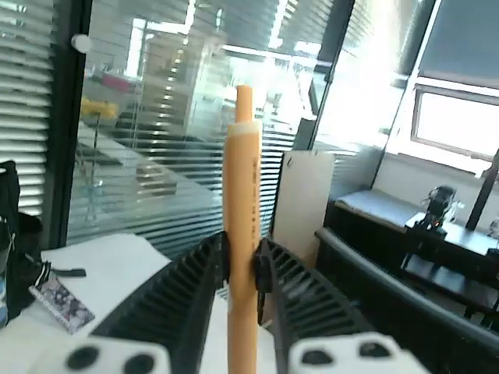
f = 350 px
Input: How wide is the patterned notebook where the fingers would close on it (centimeters)?
Output: approximately 4.7 cm
Input: Depth to the orange pen, please. (in centimeters)
Output: approximately 12.0 cm
Input: Looking at this picture, how long is the patterned notebook (centimeters)?
Output: approximately 10.2 cm
